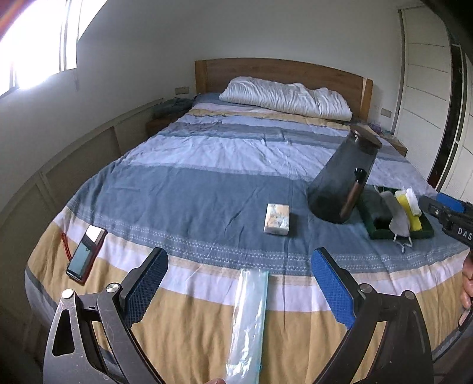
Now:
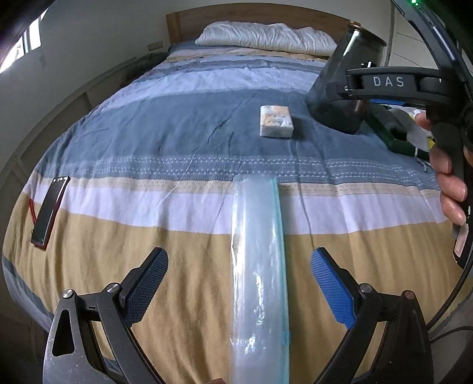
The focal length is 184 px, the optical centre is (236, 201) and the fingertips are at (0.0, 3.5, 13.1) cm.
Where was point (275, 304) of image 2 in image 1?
[254, 349]
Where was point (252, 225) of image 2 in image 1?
[247, 303]
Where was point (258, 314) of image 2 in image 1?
[244, 353]
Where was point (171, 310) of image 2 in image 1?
[192, 346]
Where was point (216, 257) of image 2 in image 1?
[223, 318]
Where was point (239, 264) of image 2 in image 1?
[236, 324]
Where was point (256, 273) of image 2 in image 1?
[245, 331]
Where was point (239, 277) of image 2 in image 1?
[235, 331]
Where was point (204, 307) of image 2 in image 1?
[212, 346]
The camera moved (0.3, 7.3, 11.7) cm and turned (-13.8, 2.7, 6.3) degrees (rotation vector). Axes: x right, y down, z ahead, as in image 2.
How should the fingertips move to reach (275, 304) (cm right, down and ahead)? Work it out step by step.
Match in image 1: (254, 349)
Lens distortion: too large to triangulate
Estimated depth ~ 13.8 cm
Right of the camera ~ 3.3 cm
Down from the camera ~ 9.0 cm
From the fingertips = (right, down, depth) - fingertips = (3.3, 9.0, 13.8) - (0.0, 3.5, 13.1) = (3.3, 5.5, 0.7) cm
Between the fingers? no
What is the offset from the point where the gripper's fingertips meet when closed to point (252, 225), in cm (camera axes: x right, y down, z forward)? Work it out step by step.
Match in image 1: (247, 303)
Lens distortion: too large to triangulate
Estimated depth ~ 18.3 cm
Right of the camera = (x - centre x) * depth / focal length = (252 - 236) * 18.3 / 184 = 1.6 cm
Down from the camera = (y - centre y) * depth / focal length = (225 - 201) * 18.3 / 184 = 2.4 cm
From the fingertips = (right, down, depth) - fingertips = (1.6, 2.4, 18.3) - (0.0, 3.5, 13.1) = (1.6, -1.1, 5.2) cm
Between the fingers? no
